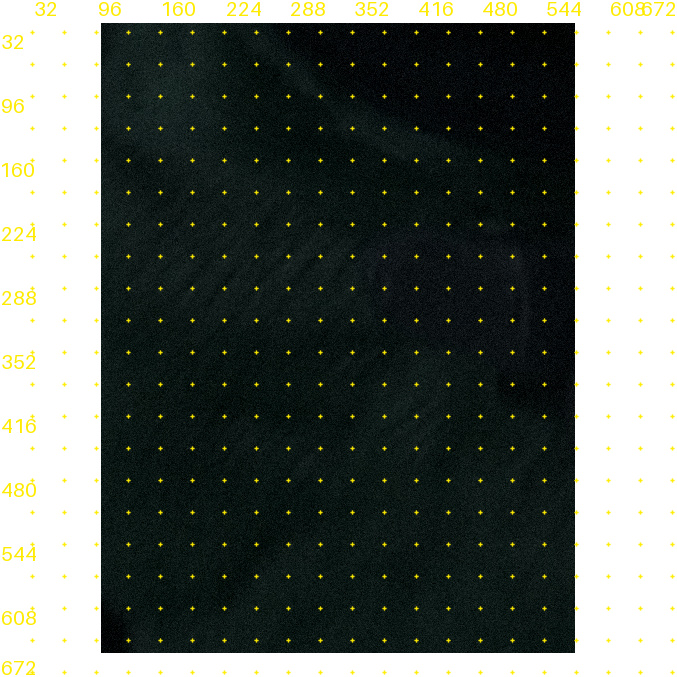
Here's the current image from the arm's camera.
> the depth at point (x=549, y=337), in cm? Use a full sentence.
From where the picture was taken, point (x=549, y=337) is about 6.8 centimeters away.
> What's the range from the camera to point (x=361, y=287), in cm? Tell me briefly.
The depth of point (x=361, y=287) is 10.0 centimeters.
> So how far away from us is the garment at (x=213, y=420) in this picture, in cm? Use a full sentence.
Judging by eye, the garment at (x=213, y=420) is 11.5 centimeters from the camera.
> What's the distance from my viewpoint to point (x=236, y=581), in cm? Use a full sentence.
In this image, the depth of point (x=236, y=581) is roughly 10.9 centimeters.
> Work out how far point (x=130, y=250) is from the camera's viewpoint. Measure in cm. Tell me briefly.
The picture puts point (x=130, y=250) at a depth of 11.3 centimeters.
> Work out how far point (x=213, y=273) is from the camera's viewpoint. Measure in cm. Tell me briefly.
The camera sees point (x=213, y=273) at a depth of 9.9 centimeters.
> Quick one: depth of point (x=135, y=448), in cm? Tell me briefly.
Point (x=135, y=448) sits 11.8 centimeters from the camera.
